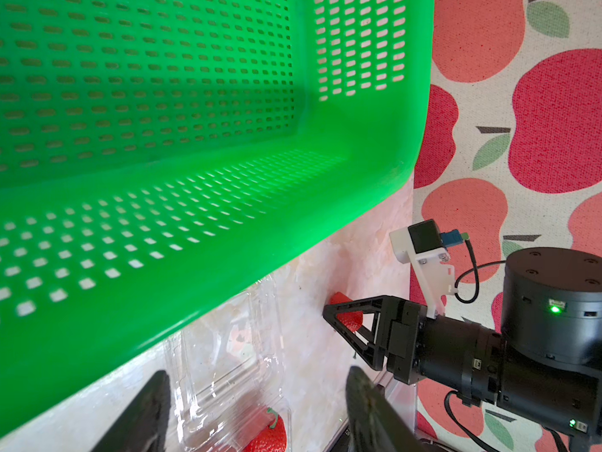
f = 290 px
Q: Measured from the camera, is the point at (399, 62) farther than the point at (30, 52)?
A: yes
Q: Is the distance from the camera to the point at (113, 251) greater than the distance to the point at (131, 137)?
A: no
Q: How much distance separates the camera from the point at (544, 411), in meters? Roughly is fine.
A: 0.21 metres
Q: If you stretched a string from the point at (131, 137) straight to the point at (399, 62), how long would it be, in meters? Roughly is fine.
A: 0.20 metres
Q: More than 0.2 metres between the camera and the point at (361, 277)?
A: yes
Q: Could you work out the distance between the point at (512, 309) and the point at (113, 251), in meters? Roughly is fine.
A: 0.24 metres
